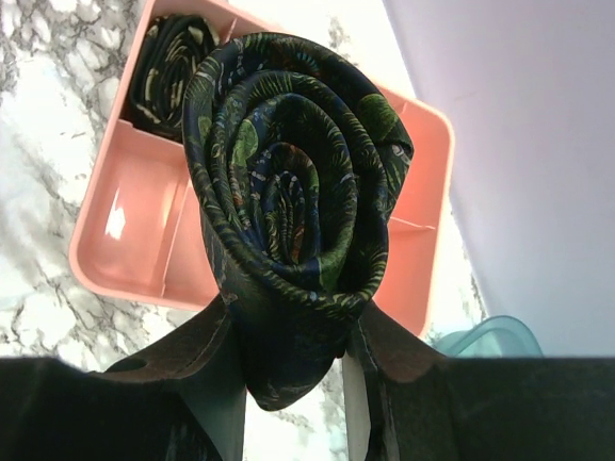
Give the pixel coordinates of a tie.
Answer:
(295, 174)

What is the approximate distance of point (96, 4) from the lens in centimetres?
36.2

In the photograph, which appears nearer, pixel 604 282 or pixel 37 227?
pixel 37 227

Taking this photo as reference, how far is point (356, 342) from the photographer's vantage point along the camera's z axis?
89 millimetres

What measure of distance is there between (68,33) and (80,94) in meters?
0.052

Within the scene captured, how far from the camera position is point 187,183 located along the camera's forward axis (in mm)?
382

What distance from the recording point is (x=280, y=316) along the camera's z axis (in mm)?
87

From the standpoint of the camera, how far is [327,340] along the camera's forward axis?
93mm

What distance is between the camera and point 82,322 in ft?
1.115

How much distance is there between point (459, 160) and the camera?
501mm

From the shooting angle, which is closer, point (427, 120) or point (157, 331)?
point (157, 331)

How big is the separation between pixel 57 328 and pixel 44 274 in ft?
0.145

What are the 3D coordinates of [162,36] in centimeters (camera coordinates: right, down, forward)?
(-11.1, -14.9, 31.9)

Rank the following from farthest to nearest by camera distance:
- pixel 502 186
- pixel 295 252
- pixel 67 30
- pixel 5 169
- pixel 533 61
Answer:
pixel 502 186 → pixel 533 61 → pixel 67 30 → pixel 5 169 → pixel 295 252

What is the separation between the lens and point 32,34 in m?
0.339

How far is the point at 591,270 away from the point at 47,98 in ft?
1.715

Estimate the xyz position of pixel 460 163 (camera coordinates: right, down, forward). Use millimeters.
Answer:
(185, -81, 501)

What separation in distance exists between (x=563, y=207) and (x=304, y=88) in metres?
0.388
